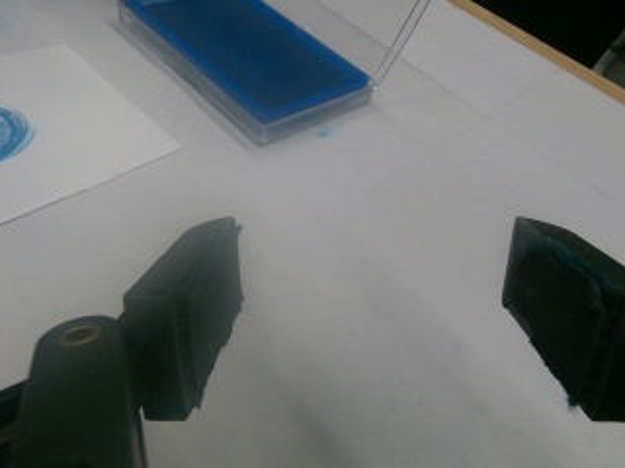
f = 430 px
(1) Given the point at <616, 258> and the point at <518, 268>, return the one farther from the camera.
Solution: the point at <616, 258>
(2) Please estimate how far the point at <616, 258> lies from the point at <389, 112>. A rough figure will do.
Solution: 15cm
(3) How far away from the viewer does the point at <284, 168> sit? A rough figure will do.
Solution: 21cm
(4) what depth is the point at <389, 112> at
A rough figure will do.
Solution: 26cm
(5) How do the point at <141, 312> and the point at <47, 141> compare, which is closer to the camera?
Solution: the point at <141, 312>
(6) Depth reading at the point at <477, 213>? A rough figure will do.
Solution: 22cm
